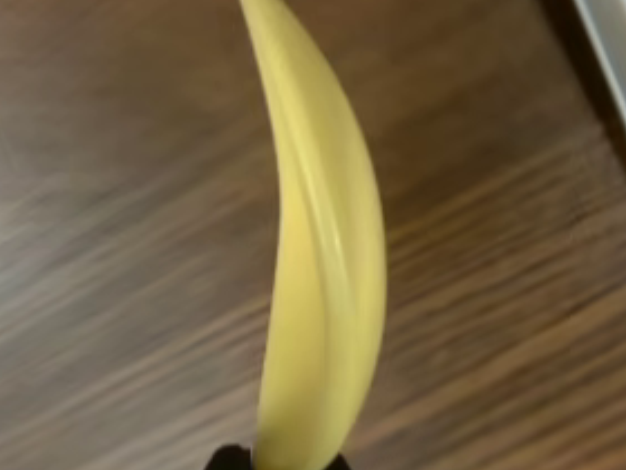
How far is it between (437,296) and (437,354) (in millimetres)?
11

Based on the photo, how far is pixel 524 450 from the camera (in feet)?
0.418

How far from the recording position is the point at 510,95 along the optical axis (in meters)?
0.109

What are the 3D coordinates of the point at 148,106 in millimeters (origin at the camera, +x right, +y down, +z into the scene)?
(-26, -20, 112)

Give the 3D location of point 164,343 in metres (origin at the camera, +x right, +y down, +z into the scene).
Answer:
(-0.026, 0.019, 0.124)

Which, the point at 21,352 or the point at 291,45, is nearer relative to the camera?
the point at 291,45

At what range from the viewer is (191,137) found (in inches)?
4.45

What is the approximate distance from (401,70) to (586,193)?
0.034m

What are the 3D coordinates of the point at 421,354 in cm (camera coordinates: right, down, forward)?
(1.8, 2.0, 12.3)

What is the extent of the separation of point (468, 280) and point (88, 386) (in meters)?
0.068

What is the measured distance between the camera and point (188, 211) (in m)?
0.117

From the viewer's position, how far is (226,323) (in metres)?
0.123

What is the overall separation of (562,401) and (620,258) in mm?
26

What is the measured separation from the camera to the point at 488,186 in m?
0.113

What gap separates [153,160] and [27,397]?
51 mm

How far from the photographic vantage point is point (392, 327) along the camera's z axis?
0.121m

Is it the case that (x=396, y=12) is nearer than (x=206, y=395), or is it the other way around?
(x=396, y=12)

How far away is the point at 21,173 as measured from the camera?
116 mm

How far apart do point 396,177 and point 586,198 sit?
0.029 m

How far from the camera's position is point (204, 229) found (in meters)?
0.118
